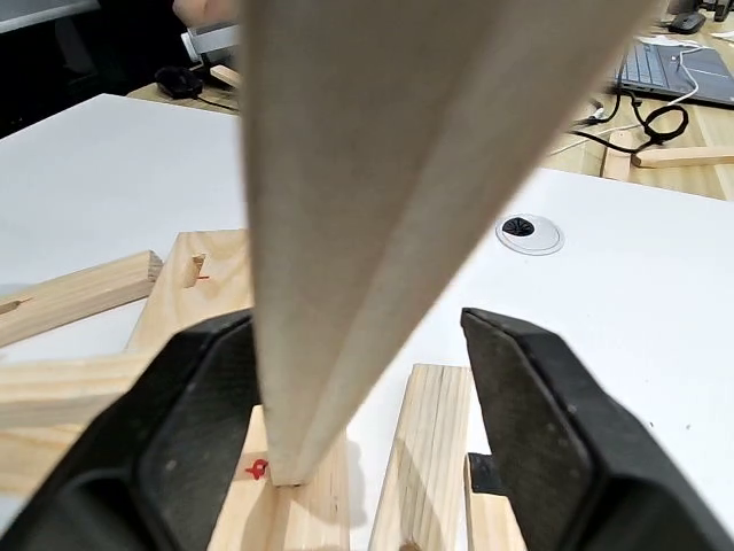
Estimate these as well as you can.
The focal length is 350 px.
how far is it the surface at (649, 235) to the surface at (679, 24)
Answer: Around 63.6 centimetres.
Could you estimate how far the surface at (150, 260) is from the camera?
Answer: Around 25.2 centimetres.
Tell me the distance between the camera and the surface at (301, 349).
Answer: Around 6.5 centimetres.
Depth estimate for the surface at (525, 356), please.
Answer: Around 6.7 centimetres.
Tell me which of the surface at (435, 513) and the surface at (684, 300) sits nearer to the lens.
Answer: The surface at (435, 513).
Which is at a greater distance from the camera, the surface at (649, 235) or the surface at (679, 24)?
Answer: The surface at (679, 24).
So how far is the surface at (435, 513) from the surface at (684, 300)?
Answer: Around 21.4 centimetres.
